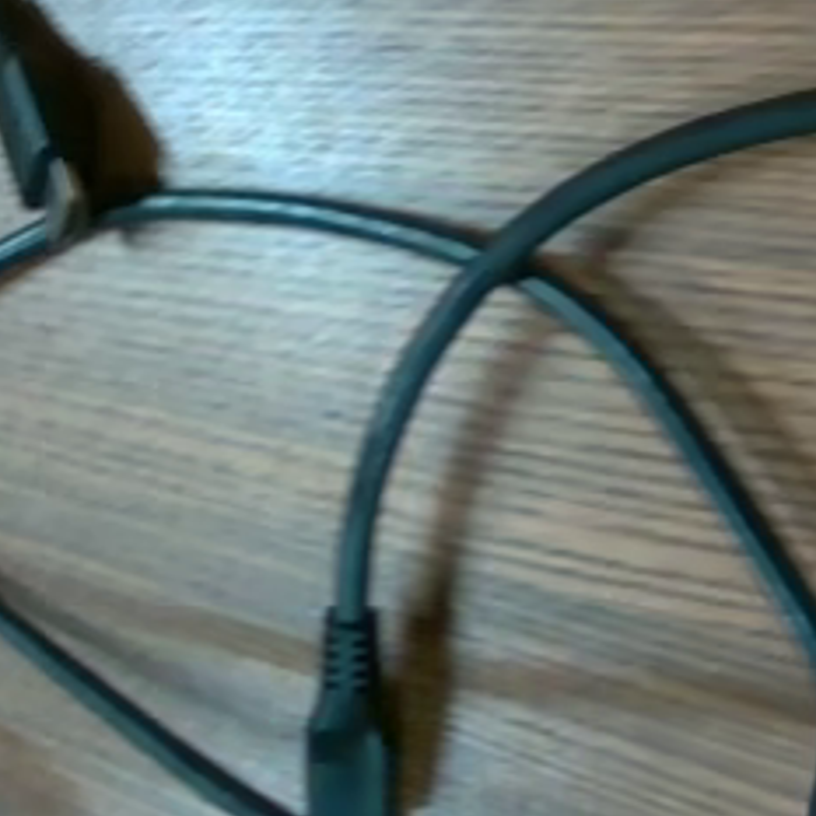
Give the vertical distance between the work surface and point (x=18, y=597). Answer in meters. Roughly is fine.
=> 0.00 metres.
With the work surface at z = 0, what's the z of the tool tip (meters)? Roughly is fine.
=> 0.08 metres.
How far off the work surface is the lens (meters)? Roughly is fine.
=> 0.16 metres.
